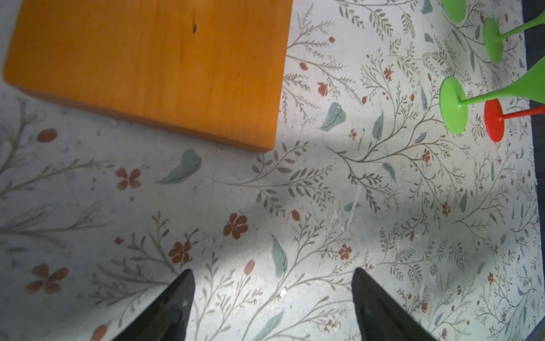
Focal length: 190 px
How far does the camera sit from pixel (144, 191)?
about 10.9 cm

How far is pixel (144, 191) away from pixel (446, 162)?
about 33.8 cm

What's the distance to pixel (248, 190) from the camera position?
about 13.6 cm

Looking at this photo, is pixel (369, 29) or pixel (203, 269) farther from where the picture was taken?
pixel (369, 29)

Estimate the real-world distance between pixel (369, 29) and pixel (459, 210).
about 25.5 cm

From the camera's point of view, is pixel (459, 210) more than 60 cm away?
nope

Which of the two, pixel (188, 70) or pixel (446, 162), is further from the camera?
pixel (446, 162)

